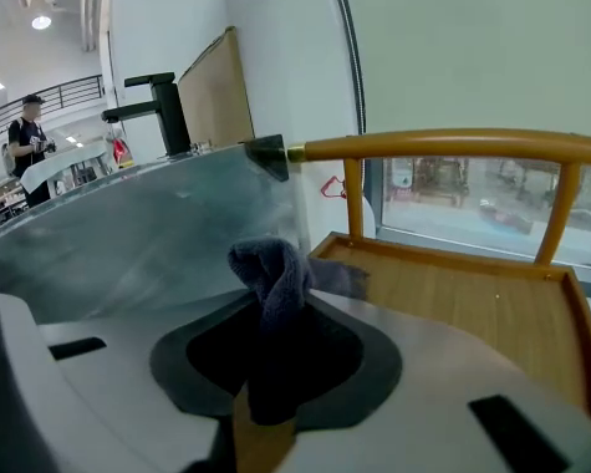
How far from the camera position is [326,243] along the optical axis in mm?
246

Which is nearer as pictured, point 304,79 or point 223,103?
point 304,79

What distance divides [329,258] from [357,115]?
1.124 ft

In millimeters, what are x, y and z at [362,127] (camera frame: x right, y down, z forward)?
(159, -244, 370)

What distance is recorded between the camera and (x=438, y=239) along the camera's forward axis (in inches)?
21.23

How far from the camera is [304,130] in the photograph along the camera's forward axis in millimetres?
259

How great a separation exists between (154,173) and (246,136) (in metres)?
0.21

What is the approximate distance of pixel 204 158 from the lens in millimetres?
150

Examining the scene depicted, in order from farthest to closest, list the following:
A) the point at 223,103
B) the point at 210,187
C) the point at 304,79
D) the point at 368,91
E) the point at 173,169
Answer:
the point at 368,91 → the point at 223,103 → the point at 304,79 → the point at 210,187 → the point at 173,169

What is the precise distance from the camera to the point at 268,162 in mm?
211

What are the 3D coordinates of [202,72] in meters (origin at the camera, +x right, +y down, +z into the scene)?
(-0.196, -0.335, 0.269)

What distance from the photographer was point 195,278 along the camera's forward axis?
0.18 m

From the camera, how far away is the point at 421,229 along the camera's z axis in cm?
59.6

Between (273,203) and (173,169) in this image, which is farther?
(273,203)

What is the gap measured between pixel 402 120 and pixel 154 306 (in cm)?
49.5

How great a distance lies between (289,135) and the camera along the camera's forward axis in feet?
0.80

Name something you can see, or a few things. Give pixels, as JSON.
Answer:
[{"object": "wooden rail", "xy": [460, 149]}, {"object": "dark blue cloth", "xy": [276, 284]}]

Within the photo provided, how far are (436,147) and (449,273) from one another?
0.13 metres
